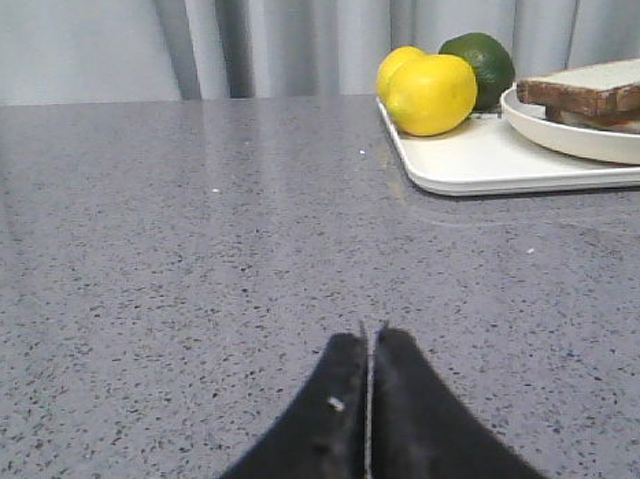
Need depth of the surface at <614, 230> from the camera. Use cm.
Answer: 35.9 centimeters.
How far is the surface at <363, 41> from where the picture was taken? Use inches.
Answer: 26.9 inches.
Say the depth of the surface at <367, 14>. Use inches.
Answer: 26.5 inches.
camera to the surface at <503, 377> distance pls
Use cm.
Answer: 24.7 centimeters.
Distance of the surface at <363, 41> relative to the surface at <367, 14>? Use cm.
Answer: 2.7 centimeters.
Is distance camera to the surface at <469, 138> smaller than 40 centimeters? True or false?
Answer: False.
